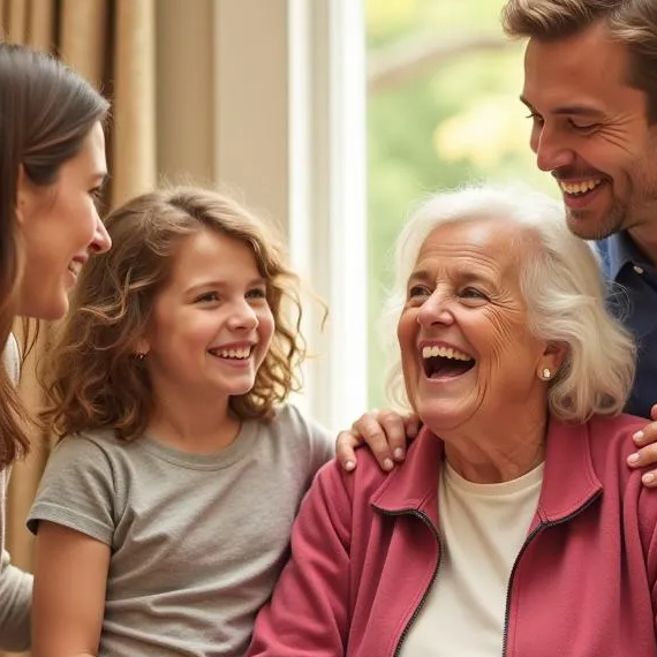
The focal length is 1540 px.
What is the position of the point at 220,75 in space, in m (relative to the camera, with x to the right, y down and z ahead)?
(-0.21, -0.50, 3.05)

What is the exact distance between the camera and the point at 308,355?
2.59 meters

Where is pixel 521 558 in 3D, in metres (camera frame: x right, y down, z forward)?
(0.25, 0.30, 1.97)

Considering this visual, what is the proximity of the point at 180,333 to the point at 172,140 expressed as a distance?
103 centimetres

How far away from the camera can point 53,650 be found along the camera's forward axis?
6.71ft

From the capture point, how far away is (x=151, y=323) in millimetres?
2223

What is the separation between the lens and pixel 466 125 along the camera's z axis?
3216 millimetres

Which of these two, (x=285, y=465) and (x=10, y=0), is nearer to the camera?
(x=285, y=465)

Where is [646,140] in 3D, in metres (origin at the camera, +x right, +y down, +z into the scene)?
(0.44, -0.26, 2.14)

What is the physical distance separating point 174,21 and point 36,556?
1.39m

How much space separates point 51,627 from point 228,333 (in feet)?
1.58

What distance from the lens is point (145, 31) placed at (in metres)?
3.01

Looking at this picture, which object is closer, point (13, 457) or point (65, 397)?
point (13, 457)

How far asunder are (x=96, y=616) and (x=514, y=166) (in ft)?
4.93

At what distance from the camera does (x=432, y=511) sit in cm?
208

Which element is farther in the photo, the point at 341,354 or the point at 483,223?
the point at 341,354

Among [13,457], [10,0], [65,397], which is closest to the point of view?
[13,457]

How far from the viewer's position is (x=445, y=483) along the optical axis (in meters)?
2.14

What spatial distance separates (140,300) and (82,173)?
467mm

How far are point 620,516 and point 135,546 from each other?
661 mm

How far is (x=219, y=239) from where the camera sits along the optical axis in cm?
225

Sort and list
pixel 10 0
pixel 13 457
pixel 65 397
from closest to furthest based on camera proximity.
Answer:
pixel 13 457, pixel 65 397, pixel 10 0

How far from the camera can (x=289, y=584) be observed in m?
2.10
